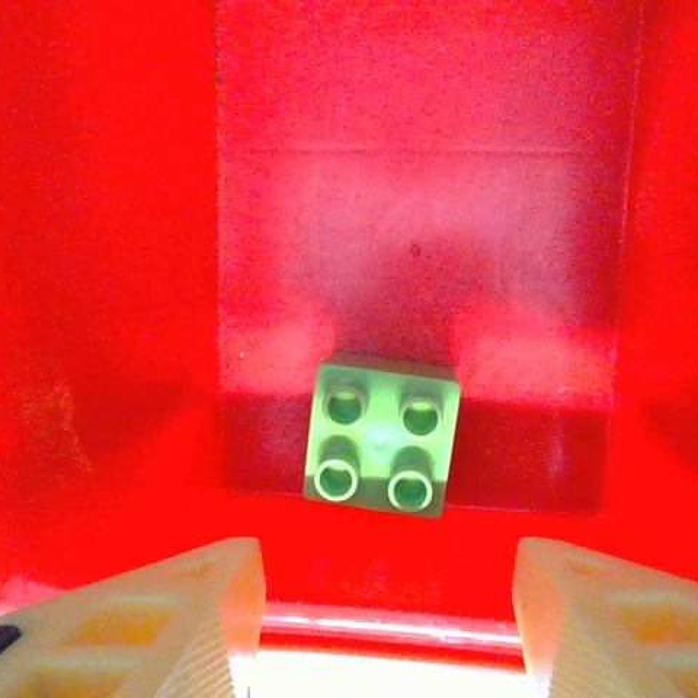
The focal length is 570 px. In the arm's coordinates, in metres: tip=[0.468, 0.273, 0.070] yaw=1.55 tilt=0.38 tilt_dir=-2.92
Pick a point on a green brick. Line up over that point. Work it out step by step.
Green brick: at (383, 413)
Going straight down, the gripper lands at: (400, 505)
Gap right in the image ≈ -0.004 m
Gap up in the image ≈ 0.020 m
Image right, in the arm's axes = (cos(yaw), sin(yaw)) = (cos(1.55), sin(1.55)) = (0.021, 1.000)
Image up, in the arm's axes = (-sin(yaw), cos(yaw)) = (-1.000, 0.021)
Move = gap right * image right + gap up * image up = -0.004 * (0.021, 1.000) + 0.020 * (-1.000, 0.021) = (-0.020, -0.004) m
Goal = tip + move = (0.468, 0.273) + (-0.020, -0.004) = (0.448, 0.269) m
Length of the move = sqrt((-0.020)^2 + (-0.004)^2) = 0.02040 m
Already lined up (within 0.02 m)? 0.02040 >= 0.02, so no
